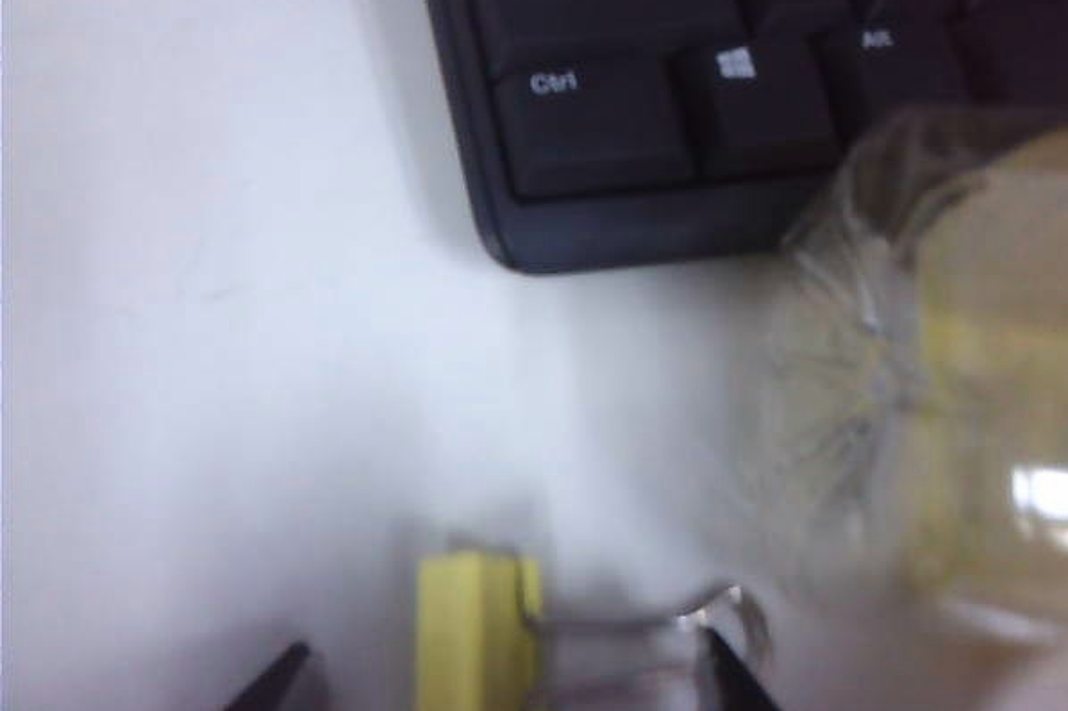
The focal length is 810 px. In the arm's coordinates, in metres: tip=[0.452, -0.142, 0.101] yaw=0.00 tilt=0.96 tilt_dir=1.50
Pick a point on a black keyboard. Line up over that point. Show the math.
Black keyboard: pixel (665, 72)
Spot straight below the gripper: (505, 663)
Offset right in the picture: about 0.018 m
Offset up in the picture: about 0.082 m
Picture right, in the arm's axes = (cos(yaw), sin(yaw)) = (cos(0.00), sin(0.00)) = (1.000, 0.000)
Picture up, in the arm's axes = (-sin(yaw), cos(yaw)) = (0.000, 1.000)
Move = offset right * picture right + offset up * picture up = 0.018 * (1.000, 0.000) + 0.082 * (0.000, 1.000) = (0.018, 0.082) m
Goal = tip + move = (0.452, -0.142) + (0.018, 0.082) = (0.470, -0.060) m
Distance to move = sqrt(0.018^2 + 0.082^2) = 0.084 m
Lined up to begin with (within 0.02 m)? 0.084 >= 0.02, so no
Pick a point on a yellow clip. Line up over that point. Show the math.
Yellow clip: pixel (477, 649)
Spot straight below the gripper: (505, 663)
Offset right in the picture: about -0.004 m
Offset up in the picture: about 0.001 m
Picture right, in the arm's axes = (cos(yaw), sin(yaw)) = (cos(0.00), sin(0.00)) = (1.000, 0.000)
Picture up, in the arm's axes = (-sin(yaw), cos(yaw)) = (0.000, 1.000)
Move = offset right * picture right + offset up * picture up = -0.004 * (1.000, 0.000) + 0.001 * (0.000, 1.000) = (-0.004, 0.001) m
Goal = tip + move = (0.452, -0.142) + (-0.004, 0.001) = (0.448, -0.141) m
Distance to move = sqrt((-0.004)^2 + 0.001^2) = 0.004 m
Lined up to begin with (within 0.02 m)? 0.004 < 0.02, so yes
